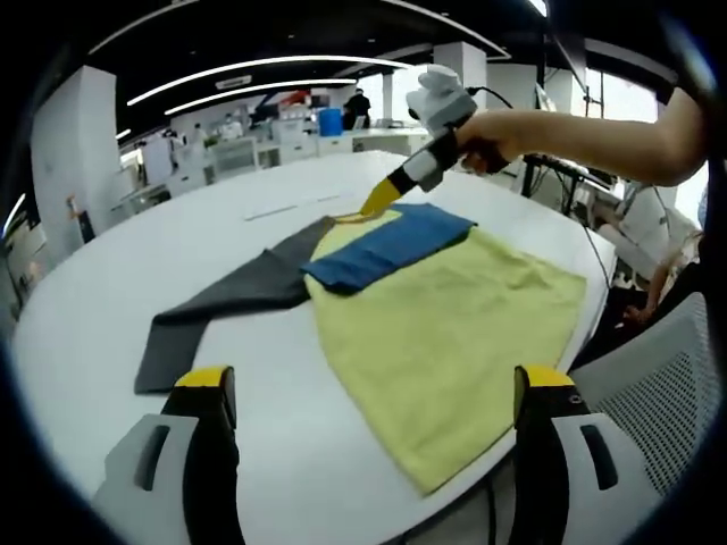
Find the distance between the spot at pixel (337, 178) and the spot at pixel (226, 309). (Unit: m) Round it. Digits only.
0.57
What's the distance to the spot at pixel (337, 178) from the camera position in m? Round it. Digits only.
0.71
Estimate how far from the lens the spot at pixel (523, 282) is. (Unit: m) Round it. Digits only.
0.29
